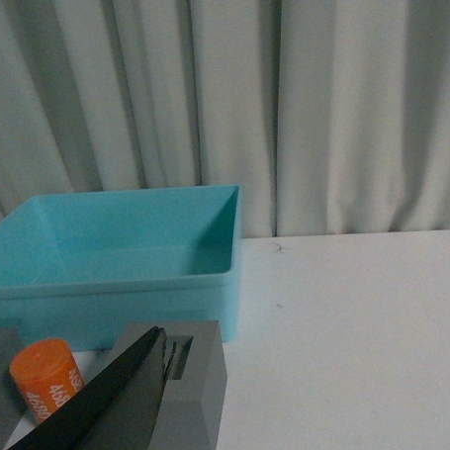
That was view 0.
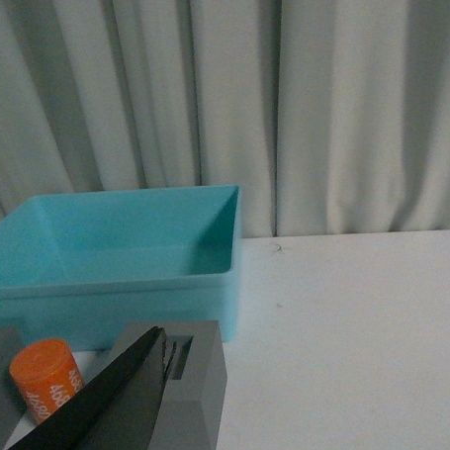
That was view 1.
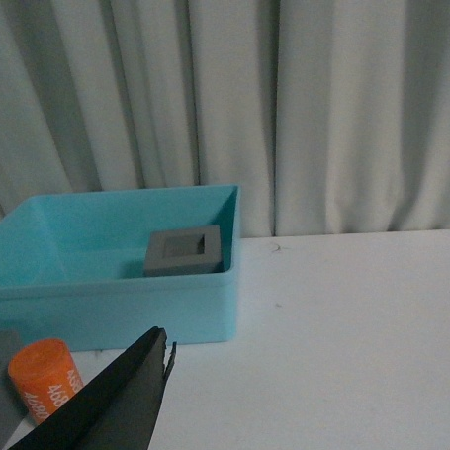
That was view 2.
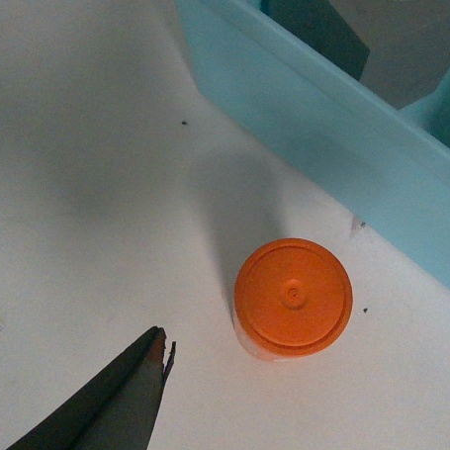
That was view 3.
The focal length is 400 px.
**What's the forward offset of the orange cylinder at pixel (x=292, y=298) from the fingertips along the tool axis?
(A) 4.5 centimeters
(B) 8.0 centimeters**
A

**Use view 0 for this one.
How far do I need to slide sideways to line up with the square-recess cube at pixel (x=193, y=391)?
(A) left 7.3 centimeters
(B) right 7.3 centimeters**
A

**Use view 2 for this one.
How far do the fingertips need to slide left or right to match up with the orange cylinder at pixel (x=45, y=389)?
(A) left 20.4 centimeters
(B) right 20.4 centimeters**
A

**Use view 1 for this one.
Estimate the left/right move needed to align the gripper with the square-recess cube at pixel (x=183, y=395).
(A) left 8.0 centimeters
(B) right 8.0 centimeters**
A

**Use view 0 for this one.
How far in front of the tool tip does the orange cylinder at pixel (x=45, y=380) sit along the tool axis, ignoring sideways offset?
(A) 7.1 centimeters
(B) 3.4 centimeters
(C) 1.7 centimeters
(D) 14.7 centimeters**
D

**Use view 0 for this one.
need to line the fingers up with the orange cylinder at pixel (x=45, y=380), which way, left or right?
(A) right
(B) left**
B

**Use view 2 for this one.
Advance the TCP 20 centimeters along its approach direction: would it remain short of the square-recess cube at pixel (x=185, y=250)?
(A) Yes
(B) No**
A

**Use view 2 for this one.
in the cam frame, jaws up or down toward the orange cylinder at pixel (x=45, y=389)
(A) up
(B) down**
B

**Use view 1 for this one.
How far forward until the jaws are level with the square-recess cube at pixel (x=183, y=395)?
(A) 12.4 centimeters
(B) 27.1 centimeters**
A

